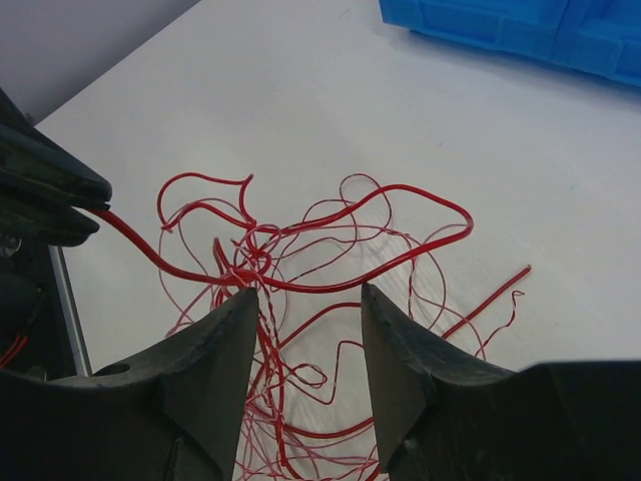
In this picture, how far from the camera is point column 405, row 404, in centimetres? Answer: about 7.3cm
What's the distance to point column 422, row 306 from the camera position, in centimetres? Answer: about 28.8cm
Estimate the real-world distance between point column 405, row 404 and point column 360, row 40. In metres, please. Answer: about 0.405m
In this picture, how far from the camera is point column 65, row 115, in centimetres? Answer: about 51.4cm
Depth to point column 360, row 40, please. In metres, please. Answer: about 0.401m
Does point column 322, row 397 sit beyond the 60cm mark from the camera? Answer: nope
